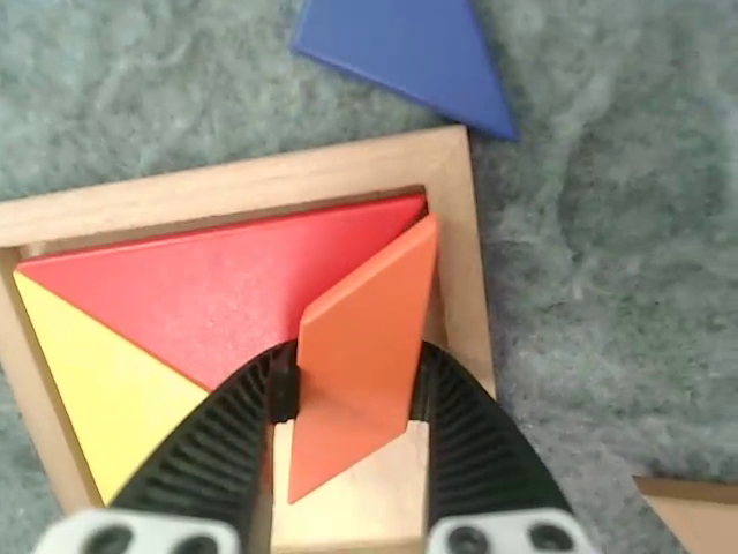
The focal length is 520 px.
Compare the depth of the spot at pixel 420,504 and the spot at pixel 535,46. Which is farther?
The spot at pixel 420,504.
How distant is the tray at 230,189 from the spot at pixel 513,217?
6.1cm.
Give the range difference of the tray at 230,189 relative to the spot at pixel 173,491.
2.9cm.
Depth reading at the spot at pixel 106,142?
11.9cm.
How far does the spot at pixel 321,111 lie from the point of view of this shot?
11.2cm.
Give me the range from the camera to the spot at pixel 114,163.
12.0cm.
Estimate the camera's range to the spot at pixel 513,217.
11.4cm.
